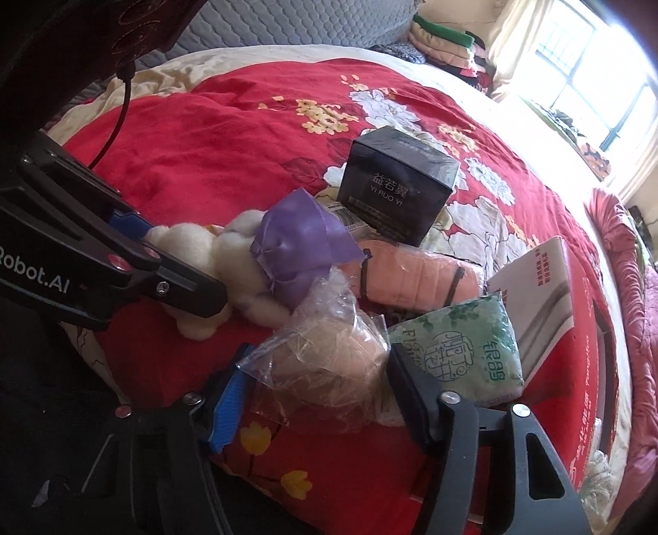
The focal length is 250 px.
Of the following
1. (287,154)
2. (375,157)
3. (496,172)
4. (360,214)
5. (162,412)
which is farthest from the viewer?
(496,172)

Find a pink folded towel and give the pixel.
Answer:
(420, 280)

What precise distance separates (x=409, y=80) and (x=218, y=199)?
0.608 m

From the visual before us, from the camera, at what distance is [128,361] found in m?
0.112

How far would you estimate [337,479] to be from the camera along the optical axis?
0.339 feet

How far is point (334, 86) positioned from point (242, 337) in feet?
1.452

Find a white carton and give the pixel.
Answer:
[543,296]

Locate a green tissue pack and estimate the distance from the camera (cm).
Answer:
[461,350], 10.0 cm

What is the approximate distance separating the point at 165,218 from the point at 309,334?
137 millimetres

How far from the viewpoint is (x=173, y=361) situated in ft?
0.379

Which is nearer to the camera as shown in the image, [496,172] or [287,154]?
[287,154]

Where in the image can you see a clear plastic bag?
(329, 358)

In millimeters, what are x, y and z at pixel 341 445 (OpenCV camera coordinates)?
(9, 85, 112)

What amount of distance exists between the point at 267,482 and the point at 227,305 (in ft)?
0.316

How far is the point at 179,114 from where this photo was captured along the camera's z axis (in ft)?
0.687

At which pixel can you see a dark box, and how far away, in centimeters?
(397, 183), 15.8 centimeters

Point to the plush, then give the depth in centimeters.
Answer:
(230, 255), 11.0 centimeters

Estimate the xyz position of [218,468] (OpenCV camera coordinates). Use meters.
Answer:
(-0.059, 0.104, 0.104)

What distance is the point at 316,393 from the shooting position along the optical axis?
0.095 meters

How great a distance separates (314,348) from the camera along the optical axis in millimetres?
98

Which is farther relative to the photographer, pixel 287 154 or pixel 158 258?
pixel 287 154

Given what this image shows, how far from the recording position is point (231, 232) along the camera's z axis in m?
0.118

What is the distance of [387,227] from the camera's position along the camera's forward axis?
0.185 m
